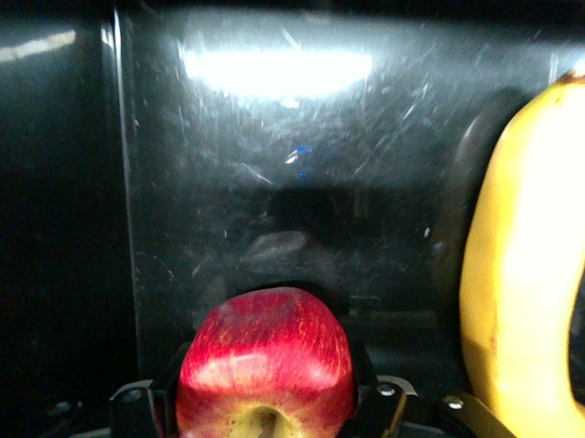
true distance pixel column 295, row 215 to pixel column 387, row 324: 7.2 cm
pixel column 410, row 338 camera range: 17.8 cm
pixel column 397, row 399 or pixel column 387, row 324 nearer camera: pixel column 397, row 399
closer to camera (pixel column 295, row 215 vs pixel column 292, row 415): pixel column 292, row 415
lens-to-pixel column 242, row 131 distance: 15.6 cm
pixel column 427, row 279 camera range: 17.0 cm
